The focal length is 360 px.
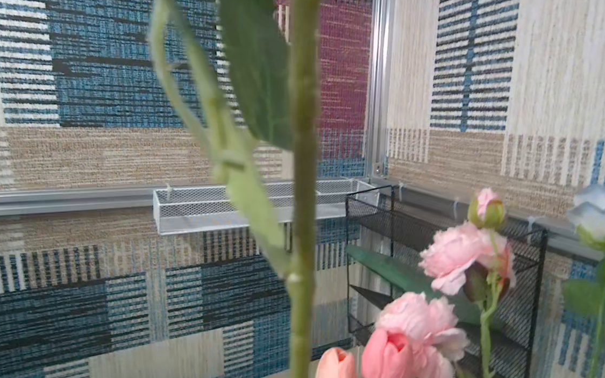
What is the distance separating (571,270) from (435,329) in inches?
14.55

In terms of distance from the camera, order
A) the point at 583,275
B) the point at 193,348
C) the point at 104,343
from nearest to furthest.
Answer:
the point at 583,275 < the point at 104,343 < the point at 193,348

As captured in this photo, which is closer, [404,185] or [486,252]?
[486,252]

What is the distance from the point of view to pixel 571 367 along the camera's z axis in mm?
527

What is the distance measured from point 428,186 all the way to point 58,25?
0.699 metres

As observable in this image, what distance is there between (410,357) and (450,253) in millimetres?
99

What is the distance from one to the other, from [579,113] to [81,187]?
2.504 ft

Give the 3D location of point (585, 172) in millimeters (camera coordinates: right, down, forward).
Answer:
(383, -19, 498)

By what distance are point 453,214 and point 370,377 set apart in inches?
18.34

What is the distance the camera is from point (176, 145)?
0.674 m

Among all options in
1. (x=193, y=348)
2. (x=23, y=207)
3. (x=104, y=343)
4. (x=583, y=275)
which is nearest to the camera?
(x=583, y=275)

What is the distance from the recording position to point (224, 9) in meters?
0.095

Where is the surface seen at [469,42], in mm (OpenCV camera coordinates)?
(287, -234, 643)

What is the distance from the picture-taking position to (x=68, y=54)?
57.7 centimetres

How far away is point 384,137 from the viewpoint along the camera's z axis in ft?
2.799

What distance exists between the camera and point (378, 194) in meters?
0.787

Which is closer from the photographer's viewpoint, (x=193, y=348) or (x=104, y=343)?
(x=104, y=343)

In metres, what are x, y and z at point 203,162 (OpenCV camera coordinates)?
(-0.193, -0.047, 0.703)

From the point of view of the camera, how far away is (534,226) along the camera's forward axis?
525 millimetres

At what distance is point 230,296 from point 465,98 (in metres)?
0.588

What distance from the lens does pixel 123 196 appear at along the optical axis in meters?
0.624

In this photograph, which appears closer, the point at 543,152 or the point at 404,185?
the point at 543,152

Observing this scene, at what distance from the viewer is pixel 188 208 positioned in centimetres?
63.3
